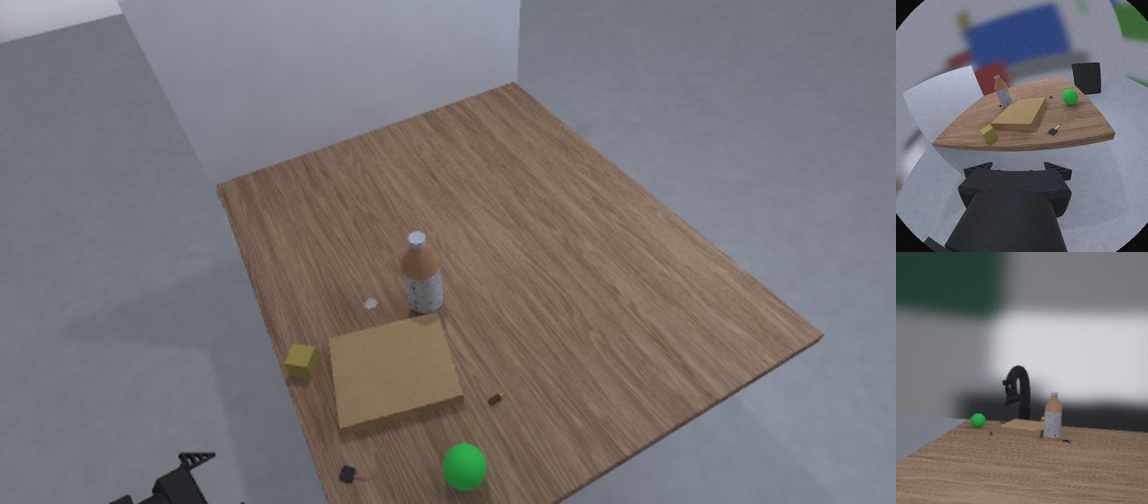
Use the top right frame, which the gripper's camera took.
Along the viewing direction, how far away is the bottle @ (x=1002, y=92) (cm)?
48.2
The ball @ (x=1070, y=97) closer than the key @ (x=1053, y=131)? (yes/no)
no
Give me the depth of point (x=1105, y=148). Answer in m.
0.904
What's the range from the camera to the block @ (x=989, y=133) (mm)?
326
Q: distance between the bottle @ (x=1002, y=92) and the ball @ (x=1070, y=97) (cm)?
32.6
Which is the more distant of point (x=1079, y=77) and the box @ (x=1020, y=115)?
point (x=1079, y=77)
